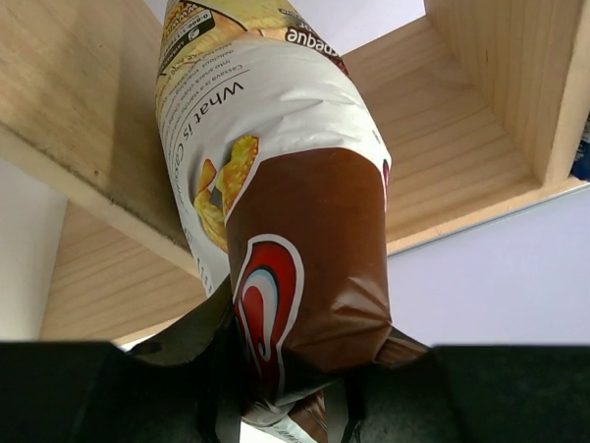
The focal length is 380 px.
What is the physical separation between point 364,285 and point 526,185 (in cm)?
19.3

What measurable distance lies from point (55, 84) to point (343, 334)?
0.169 metres

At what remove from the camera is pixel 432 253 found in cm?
91.9

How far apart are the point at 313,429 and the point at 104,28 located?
239 mm

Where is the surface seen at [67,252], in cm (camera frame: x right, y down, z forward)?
(-23.2, 3.2, 38.4)

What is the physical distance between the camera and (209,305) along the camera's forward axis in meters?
0.101

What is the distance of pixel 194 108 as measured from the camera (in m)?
0.134

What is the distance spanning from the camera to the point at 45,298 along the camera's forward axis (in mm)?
360

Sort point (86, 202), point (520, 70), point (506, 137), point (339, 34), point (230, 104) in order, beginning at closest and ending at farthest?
point (230, 104) → point (86, 202) → point (520, 70) → point (506, 137) → point (339, 34)

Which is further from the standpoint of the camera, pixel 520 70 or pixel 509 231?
pixel 509 231

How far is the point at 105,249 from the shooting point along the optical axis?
0.361m

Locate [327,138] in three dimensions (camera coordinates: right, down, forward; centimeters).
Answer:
(0.9, -2.3, 10.5)

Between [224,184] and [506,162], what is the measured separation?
0.661 ft

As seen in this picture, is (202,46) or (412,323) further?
(412,323)

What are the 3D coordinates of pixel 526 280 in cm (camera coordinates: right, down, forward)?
(49.2, 12.5, 80.8)

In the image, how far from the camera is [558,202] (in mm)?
851

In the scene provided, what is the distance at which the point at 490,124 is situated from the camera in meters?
0.258

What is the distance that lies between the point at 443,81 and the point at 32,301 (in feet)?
1.320

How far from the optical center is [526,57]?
0.189 m

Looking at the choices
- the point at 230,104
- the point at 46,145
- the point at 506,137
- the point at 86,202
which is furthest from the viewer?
the point at 506,137

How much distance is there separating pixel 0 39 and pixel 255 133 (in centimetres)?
12.0

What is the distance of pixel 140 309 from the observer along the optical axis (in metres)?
0.308
